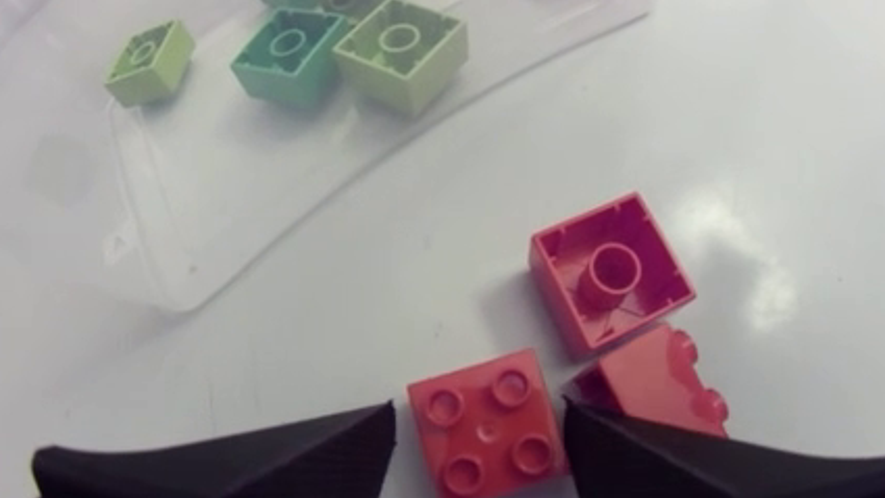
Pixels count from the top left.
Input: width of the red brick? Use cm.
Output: Somewhere near 3.1 centimeters.
